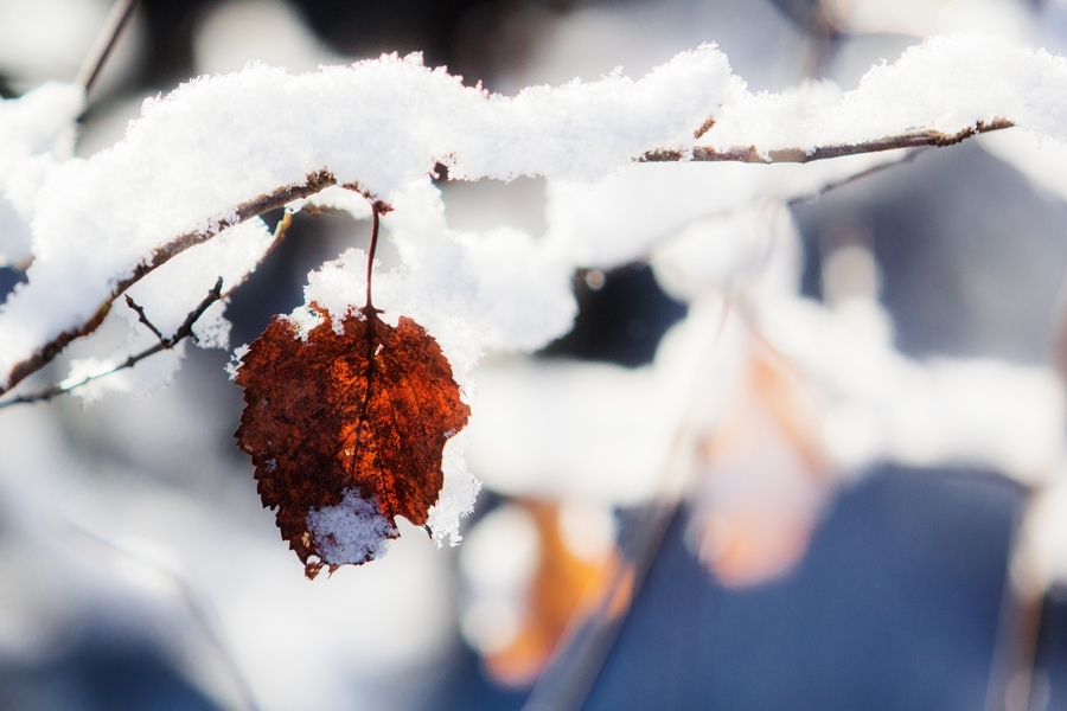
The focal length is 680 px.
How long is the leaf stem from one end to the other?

0.7 inches.

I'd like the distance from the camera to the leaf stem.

4.0 inches.

